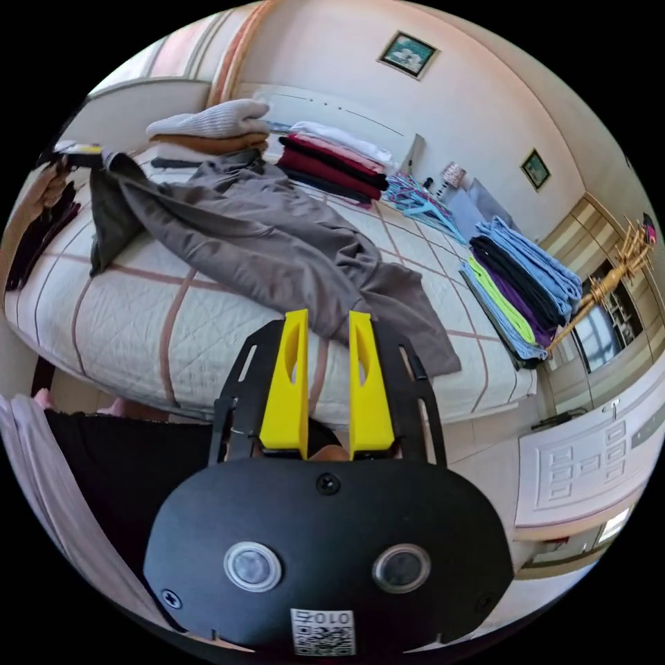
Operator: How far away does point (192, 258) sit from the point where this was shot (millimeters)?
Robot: Depth: 207 mm.
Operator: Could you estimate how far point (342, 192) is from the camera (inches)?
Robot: About 19.8 in from the camera.
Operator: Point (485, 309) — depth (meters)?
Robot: I'd say 0.519 m.
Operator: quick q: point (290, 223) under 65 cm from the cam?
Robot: Yes.
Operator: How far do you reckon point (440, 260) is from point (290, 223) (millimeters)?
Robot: They're about 519 mm apart.
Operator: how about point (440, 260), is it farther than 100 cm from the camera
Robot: No.
